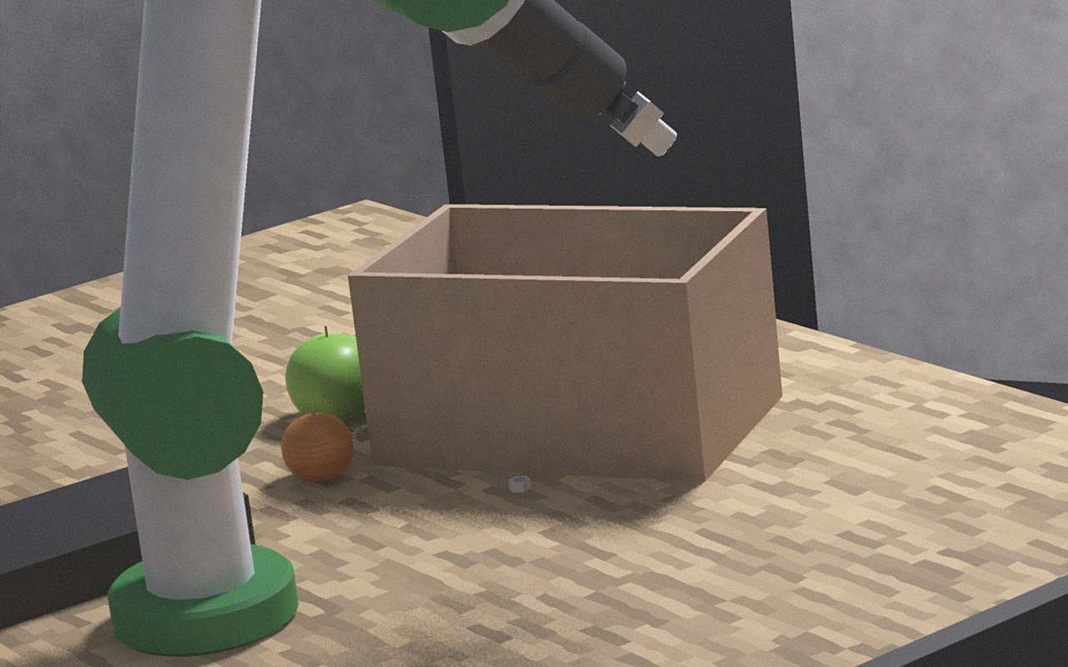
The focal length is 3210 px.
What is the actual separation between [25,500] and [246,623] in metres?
0.310

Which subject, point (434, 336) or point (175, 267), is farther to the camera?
point (434, 336)

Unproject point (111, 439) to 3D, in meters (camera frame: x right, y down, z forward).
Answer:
(-0.376, 0.095, 2.854)

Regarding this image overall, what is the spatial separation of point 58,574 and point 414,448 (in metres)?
0.355

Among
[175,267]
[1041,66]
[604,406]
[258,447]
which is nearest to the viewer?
[175,267]

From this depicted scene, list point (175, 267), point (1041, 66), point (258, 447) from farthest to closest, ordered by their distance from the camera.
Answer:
point (1041, 66) > point (258, 447) > point (175, 267)

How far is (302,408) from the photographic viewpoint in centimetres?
281.3

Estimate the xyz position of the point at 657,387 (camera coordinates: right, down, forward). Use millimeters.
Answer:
(99, 43, 2590)

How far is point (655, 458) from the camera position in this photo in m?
2.612

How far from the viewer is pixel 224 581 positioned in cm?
239.2

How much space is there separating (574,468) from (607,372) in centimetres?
9.4

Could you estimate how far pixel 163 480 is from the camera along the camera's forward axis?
2.361 metres

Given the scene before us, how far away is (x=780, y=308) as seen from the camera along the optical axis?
13.633ft

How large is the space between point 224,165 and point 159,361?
14.9 cm

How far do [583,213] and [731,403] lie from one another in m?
0.238

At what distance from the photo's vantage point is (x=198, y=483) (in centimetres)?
236.4

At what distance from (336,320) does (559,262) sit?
14.95 inches

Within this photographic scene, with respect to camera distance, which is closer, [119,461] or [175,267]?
[175,267]

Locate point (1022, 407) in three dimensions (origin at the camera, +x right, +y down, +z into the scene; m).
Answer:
(0.409, 0.062, 2.686)

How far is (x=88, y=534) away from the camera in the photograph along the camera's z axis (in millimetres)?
2513

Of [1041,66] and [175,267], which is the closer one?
[175,267]

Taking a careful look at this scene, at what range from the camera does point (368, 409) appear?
2.703 meters

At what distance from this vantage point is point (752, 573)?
7.913ft
